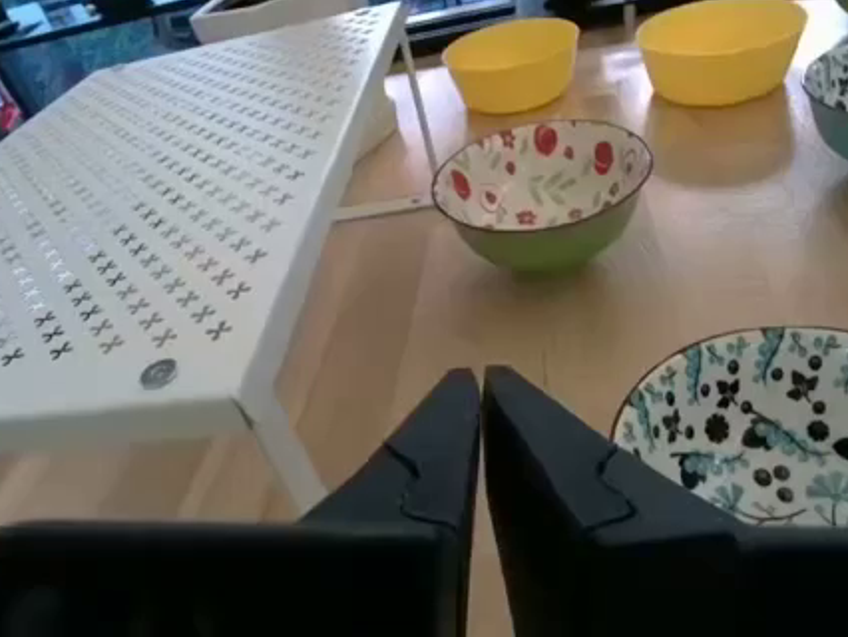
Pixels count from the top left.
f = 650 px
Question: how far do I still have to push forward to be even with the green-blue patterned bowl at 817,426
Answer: 9.4 centimeters

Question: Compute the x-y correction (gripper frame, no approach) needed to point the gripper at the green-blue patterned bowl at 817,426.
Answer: 12.6 centimeters right / 6.6 centimeters down

